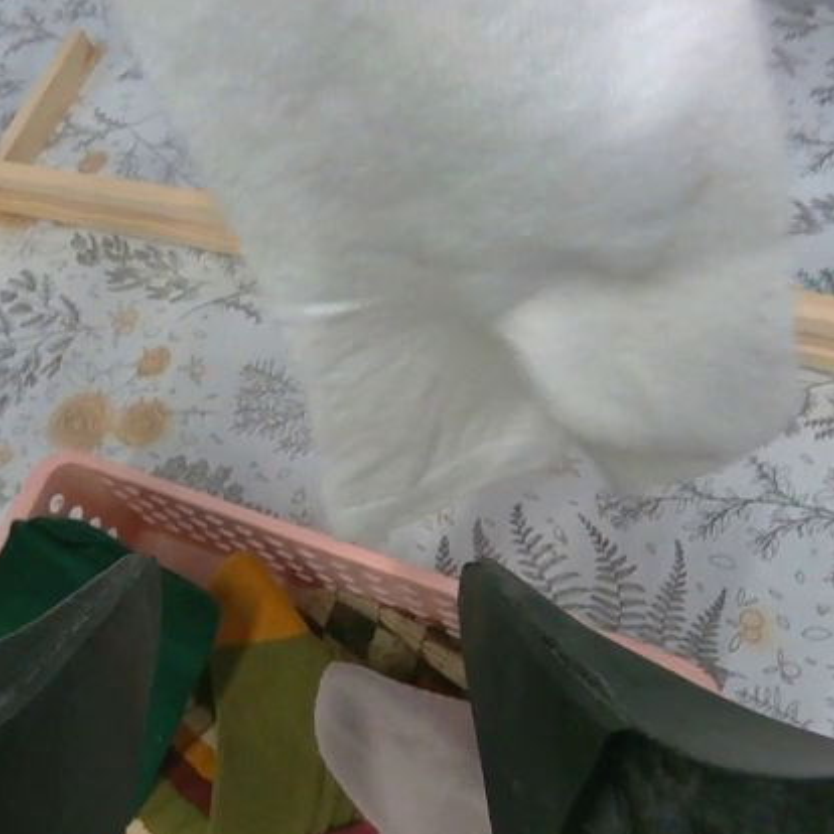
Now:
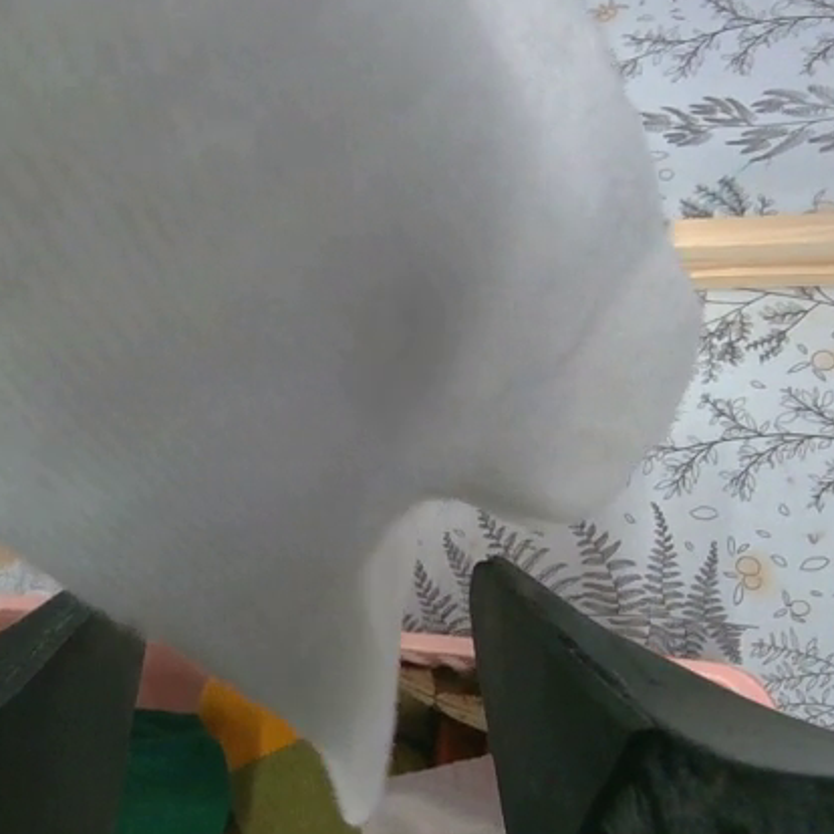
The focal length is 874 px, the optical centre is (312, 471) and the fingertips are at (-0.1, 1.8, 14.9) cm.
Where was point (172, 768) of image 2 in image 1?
[171, 605]
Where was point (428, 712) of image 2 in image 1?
[414, 658]
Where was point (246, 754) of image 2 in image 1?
[240, 634]
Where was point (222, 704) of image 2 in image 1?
[232, 581]
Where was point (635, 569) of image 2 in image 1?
[643, 595]
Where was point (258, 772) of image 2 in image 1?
[246, 655]
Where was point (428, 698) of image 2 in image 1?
[416, 642]
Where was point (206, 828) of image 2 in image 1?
[182, 669]
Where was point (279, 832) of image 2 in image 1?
[247, 714]
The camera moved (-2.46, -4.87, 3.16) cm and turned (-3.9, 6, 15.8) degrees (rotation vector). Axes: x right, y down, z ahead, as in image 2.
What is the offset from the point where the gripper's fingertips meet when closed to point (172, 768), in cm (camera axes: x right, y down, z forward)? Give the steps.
Same point in image 1: (171, 605)
Lens distortion: small
With the camera's turn undone = (171, 605) rotated by (3.9, -6, -15.8) degrees = (113, 594)
Disparity in y = 594 − 768 = -174 px
Pixels from centre = 594 − 471 = 123 px
Depth = (focal length × move down − pixels from centre × move ahead) / disparity = (874 × (-4.87) − 123 × 3.16) / (-174) = (-4256.38 − 388.68) / (-174) = -4645.06 / (-174) = 26.7 cm
Right of the camera = (x − centre x) × depth / focal length = (172 − 312) × 26.7 / 874 = -4.3 cm
Down from the camera = (y − centre y) × depth / focal length = (768 − 471) × 26.7 / 874 = 9.1 cm
Offset = (right, down, depth) − fingertips = (-4.3, 9.1, 26.7) − (-0.1, 1.8, 14.9) = (-4.2, 7.3, 11.8) cm
Is that point where the fingertips would close? no
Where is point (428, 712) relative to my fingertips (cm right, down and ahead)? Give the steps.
Same point in image 1: (414, 658)
Lens distortion: small
With the camera's turn undone = (414, 658) rotated by (3.9, -6, -15.8) degrees = (360, 574)
Disparity in y = 574 − 712 = -138 px
Pixels from centre = 574 − 471 = 103 px
Depth = (focal length × move down − pixels from centre × move ahead) / disparity = (874 × (-4.87) − 103 × 3.16) / (-138) = (-4256.38 − 325.48) / (-138) = -4581.86 / (-138) = 33.2 cm
Right of the camera = (x − centre x) × depth / focal length = (428 − 312) × 33.2 / 874 = 4.4 cm
Down from the camera = (y − centre y) × depth / focal length = (712 − 471) × 33.2 / 874 = 9.2 cm
Offset = (right, down, depth) − fingertips = (4.4, 9.2, 33.2) − (-0.1, 1.8, 14.9) = (4.5, 7.4, 18.3) cm
Is that point where the fingertips would close? no
